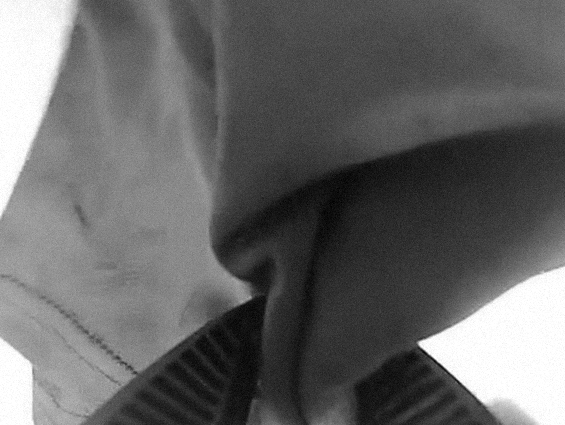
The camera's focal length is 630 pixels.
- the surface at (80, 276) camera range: 20 centimeters
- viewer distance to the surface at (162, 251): 19 centimeters
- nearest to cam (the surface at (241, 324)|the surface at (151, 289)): the surface at (241, 324)
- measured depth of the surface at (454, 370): 21 centimeters
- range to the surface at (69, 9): 17 centimeters
